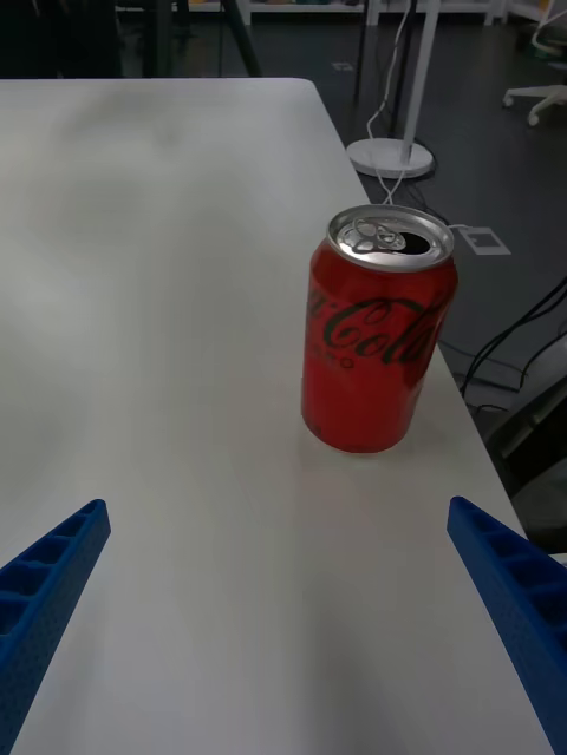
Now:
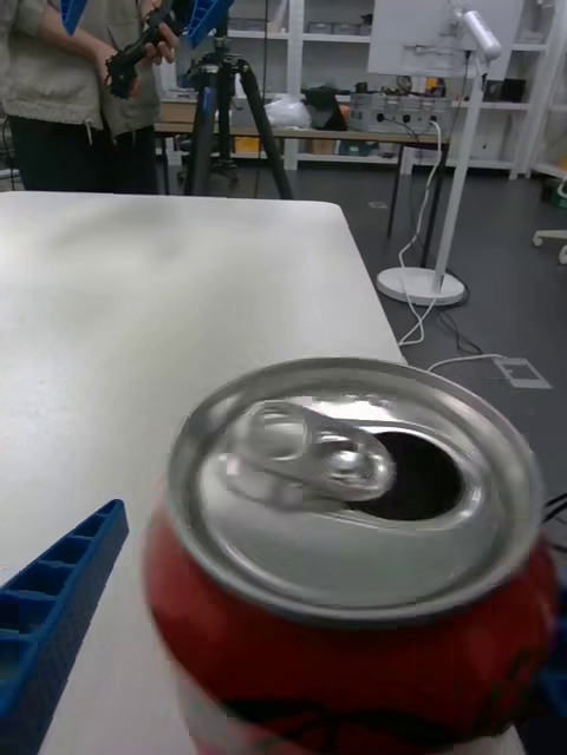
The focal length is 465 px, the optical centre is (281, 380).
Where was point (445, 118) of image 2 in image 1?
out of view
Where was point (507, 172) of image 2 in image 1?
[482, 17]
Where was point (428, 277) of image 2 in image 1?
[396, 148]
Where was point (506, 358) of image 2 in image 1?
[471, 227]
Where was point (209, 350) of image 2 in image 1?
[230, 223]
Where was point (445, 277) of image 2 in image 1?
[414, 147]
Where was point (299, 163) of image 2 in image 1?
[252, 15]
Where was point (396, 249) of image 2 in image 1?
[364, 118]
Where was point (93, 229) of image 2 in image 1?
[89, 119]
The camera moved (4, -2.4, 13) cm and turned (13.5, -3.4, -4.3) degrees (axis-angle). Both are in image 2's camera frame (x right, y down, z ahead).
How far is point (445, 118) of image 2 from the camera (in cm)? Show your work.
Match in image 1: out of view, so can't triangulate
Depth ≈ 238.3 cm
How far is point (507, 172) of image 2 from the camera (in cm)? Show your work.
Match in image 1: (482, 17)
Lens distortion: small
With the camera's turn undone = (482, 17) rotated by (-13.5, 3.4, 4.3) degrees = (506, 176)
Parallax in y = 176 − 172 = 4 px, too small to triangulate
Depth ≈ 532.6 cm
